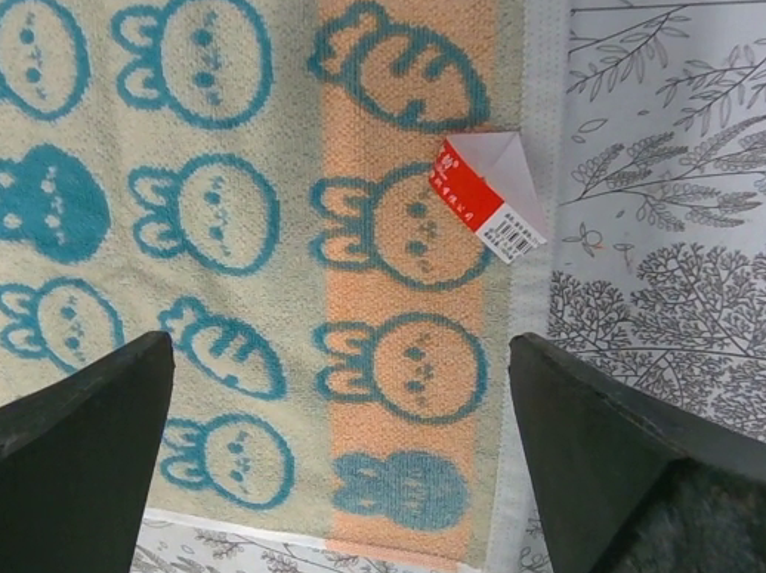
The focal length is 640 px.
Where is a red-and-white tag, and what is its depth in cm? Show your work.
Position in the image: (482, 180)
Edge pixels: (467, 135), (507, 261)
Span in the image = sqrt((507 - 467)**2 + (261 - 135)**2) = 132 px
Physical span ~ 4.6 cm
Distance from the camera = focal length * physical span / span in the image = 640 * 4.6 / 132 = 22.3 cm
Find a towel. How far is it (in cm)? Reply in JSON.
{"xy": [73, 143], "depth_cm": 26.5}
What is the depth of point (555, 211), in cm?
22.7
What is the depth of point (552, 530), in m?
0.117
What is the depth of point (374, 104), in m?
0.232
